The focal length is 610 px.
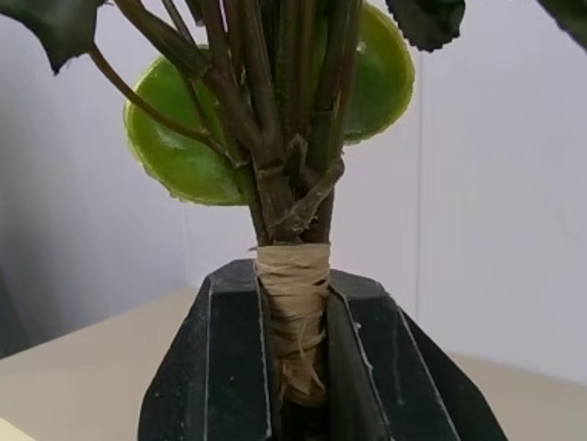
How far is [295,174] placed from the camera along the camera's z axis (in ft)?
0.281

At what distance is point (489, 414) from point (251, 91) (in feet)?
0.162

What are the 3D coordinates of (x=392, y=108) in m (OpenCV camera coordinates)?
(0.016, -0.018, 0.102)

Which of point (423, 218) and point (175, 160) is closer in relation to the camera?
point (175, 160)

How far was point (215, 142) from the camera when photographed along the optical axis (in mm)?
91

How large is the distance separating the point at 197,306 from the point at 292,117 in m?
0.029

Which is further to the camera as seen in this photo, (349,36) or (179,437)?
(349,36)

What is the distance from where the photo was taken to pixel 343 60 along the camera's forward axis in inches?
3.37

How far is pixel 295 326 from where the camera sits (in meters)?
0.084

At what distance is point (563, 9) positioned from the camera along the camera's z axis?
0.327 feet

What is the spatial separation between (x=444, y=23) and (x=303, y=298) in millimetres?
54

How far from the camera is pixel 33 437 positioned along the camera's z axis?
556 mm

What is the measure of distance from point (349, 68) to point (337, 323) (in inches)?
1.39

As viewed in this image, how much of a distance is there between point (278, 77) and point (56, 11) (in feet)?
0.098

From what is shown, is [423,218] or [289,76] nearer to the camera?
[289,76]

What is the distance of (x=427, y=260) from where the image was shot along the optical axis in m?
0.678

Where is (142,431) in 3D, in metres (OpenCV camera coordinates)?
(-0.016, 0.022, 0.061)

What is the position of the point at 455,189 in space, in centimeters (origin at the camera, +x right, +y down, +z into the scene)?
(16.6, -3.2, 64.5)

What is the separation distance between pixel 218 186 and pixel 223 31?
26mm

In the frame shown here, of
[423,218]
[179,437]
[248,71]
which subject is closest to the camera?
[179,437]

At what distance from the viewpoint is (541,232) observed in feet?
1.991

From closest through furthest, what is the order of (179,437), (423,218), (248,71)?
(179,437), (248,71), (423,218)

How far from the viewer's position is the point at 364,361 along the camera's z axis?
0.069m
